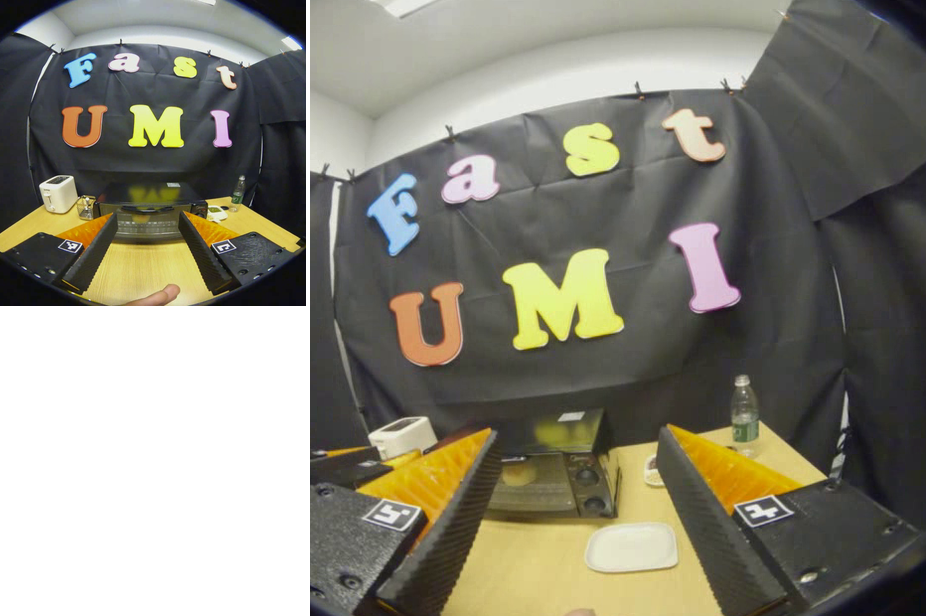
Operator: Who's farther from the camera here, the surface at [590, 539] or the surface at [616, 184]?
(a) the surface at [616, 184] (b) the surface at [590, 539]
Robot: a
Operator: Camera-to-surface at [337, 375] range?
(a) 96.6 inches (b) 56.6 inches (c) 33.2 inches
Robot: c
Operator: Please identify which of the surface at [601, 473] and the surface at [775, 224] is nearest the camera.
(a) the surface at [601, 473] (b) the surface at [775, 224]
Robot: a
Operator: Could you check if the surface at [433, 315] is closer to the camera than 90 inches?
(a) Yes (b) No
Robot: a
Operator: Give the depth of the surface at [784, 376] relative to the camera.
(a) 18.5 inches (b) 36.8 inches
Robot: b
